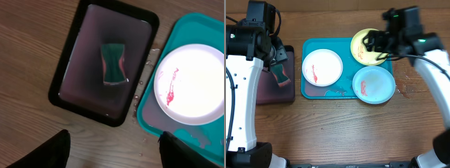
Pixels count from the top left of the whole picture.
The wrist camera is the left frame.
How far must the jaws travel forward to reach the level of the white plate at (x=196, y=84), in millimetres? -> Around 259 millimetres forward.
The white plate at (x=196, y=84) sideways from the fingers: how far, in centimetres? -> I'd say 19.6 centimetres right.
